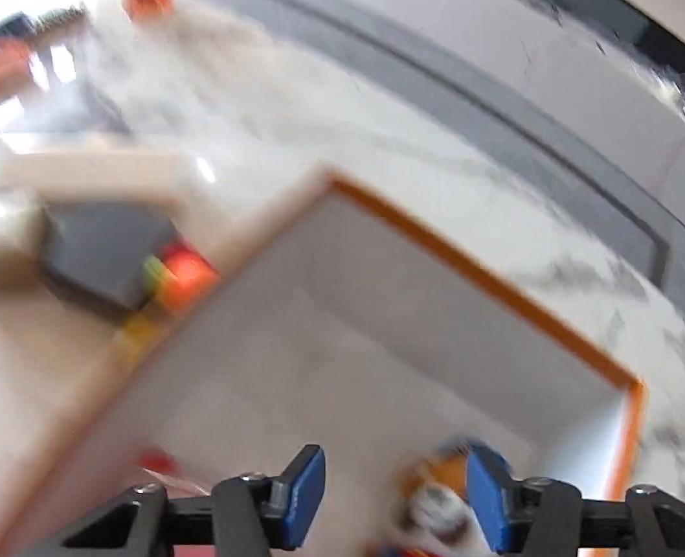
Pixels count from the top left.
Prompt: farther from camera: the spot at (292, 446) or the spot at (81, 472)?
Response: The spot at (292, 446).

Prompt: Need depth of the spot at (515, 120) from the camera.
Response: Approximately 54.6in.

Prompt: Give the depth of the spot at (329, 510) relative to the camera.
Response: Approximately 10.1in.

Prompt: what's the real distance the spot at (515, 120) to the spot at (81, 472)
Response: Approximately 58.5in.

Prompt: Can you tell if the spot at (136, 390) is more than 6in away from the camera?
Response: Yes.

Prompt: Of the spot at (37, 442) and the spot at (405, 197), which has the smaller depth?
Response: The spot at (37, 442).

